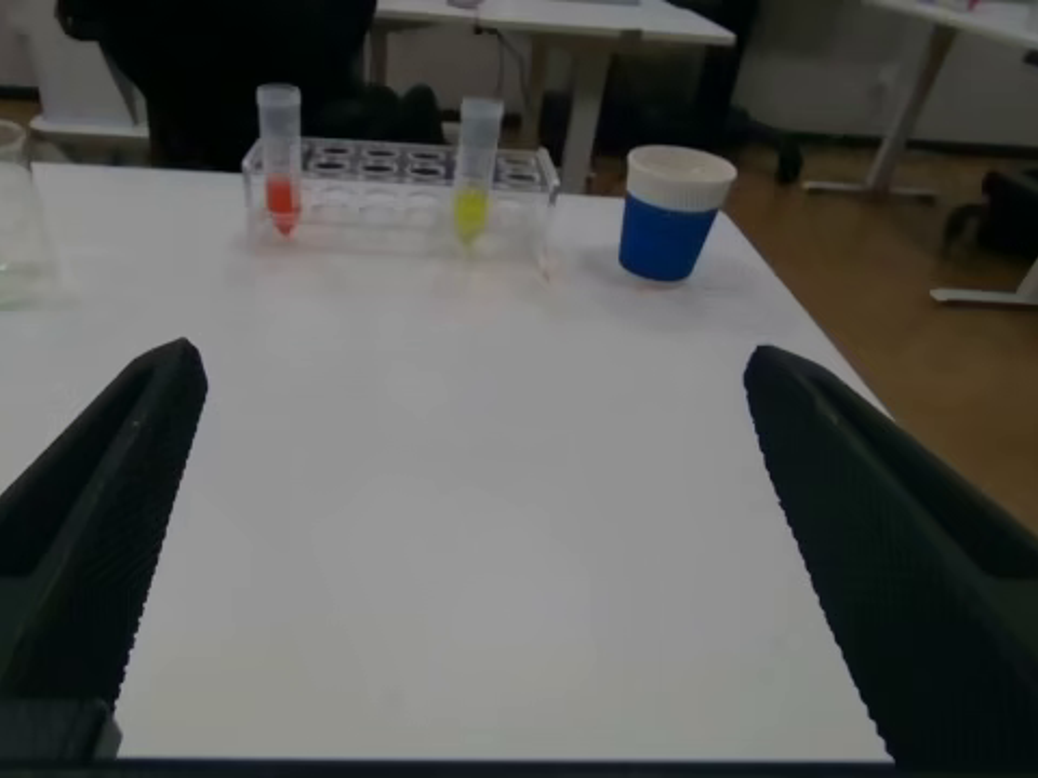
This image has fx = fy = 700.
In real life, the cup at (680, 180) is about 100 millimeters long.
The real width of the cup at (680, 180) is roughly 64 millimeters.
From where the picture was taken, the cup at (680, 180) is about 494 millimeters away.
